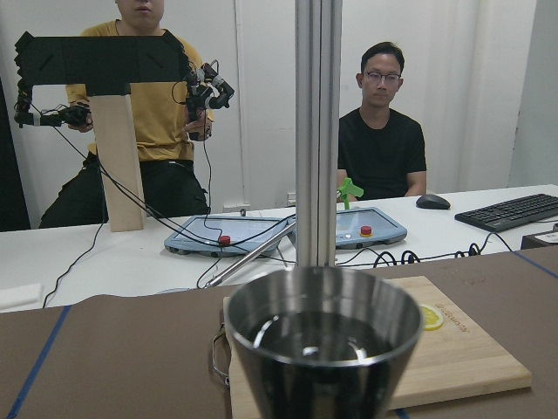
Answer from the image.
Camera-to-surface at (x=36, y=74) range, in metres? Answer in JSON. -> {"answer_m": 1.05}
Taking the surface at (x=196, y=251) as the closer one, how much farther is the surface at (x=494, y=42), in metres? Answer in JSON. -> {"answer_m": 1.21}
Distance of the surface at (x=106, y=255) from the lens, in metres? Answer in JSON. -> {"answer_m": 1.06}
